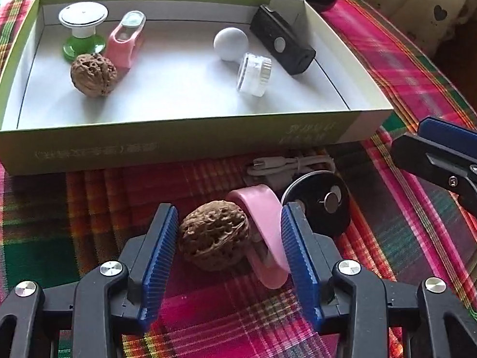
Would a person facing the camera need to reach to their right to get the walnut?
Yes.
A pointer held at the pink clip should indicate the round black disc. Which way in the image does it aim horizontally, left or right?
Right.
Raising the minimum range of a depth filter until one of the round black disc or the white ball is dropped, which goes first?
The round black disc.
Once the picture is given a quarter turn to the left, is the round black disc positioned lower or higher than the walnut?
Higher.
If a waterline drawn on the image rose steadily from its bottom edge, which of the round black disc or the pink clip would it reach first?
The round black disc.
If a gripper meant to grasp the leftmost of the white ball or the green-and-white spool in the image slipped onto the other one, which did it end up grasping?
The white ball.
